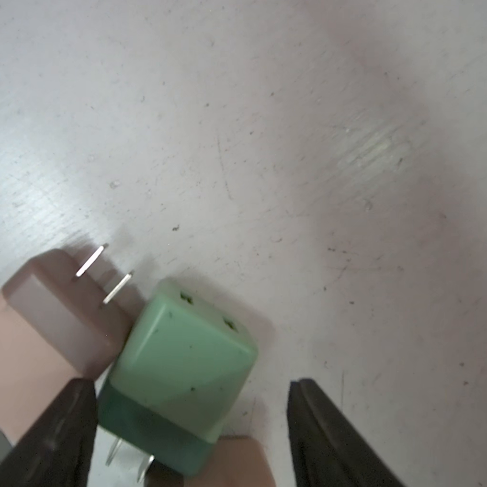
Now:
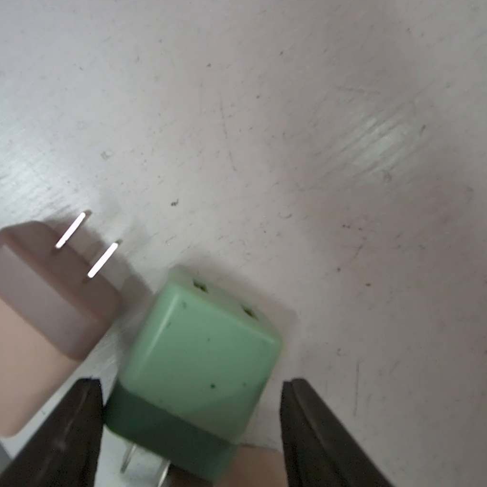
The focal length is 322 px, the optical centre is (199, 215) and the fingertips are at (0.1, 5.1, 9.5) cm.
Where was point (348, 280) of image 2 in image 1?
[333, 299]
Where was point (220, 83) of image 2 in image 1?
[217, 121]
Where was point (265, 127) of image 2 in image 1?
[257, 160]
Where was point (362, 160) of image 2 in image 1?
[345, 189]
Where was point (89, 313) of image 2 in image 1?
[103, 337]
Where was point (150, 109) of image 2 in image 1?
[153, 144]
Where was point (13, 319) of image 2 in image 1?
[36, 340]
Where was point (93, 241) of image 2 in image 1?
[107, 269]
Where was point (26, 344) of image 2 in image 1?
[47, 362]
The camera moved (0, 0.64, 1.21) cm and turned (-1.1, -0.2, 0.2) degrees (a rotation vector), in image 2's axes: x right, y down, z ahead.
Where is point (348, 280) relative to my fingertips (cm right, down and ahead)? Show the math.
Match in image 1: (333, 299)
Lens distortion: small
Corrected for the turn = (333, 299) rotated by (1.1, 0.2, -0.2) degrees = (334, 292)
Shift in x = 334 − 348 = -14 px
Pixels from centre = 334 − 199 = 135 px
Depth = (focal length × move right − pixels from centre × move ahead) / shift = (322 × 0 − 135 × 1.21) / (-14) = (0 − 163.35) / (-14) = -163.35 / (-14) = 11.7 cm
Right of the camera = (x − centre x) × depth / focal length = (348 − 199) × 11.7 / 322 = 5.4 cm
Down from the camera = (y − centre y) × depth / focal length = (280 − 215) × 11.7 / 322 = 2.4 cm
Offset = (right, down, depth) − fingertips = (5.4, 2.4, 11.7) − (0.1, 5.1, 9.5) = (5.3, -2.7, 2.2) cm
Would closing now pinch that exact spot? no
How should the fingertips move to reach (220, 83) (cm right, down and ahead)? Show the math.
Match in image 1: (217, 121)
Lens distortion: small
Corrected for the turn = (217, 121) rotated by (1.1, 0.2, -0.2) degrees = (218, 114)
Shift in y = 114 − 83 = 31 px
Pixels from centre = 114 − 215 = -101 px
Depth = (focal length × move down − pixels from centre × move ahead) / shift = (322 × 0.64 − (-101) × 1.21) / 31 = (206.08 − (-122.21)) / 31 = 328.29 / 31 = 10.6 cm
Right of the camera ≈ 0.7 cm
Down from the camera ≈ -4.0 cm
Offset = (right, down, depth) − fingertips = (0.7, -4.0, 10.6) − (0.1, 5.1, 9.5) = (0.6, -9.1, 1.1) cm
Would closing now pinch that exact spot? no
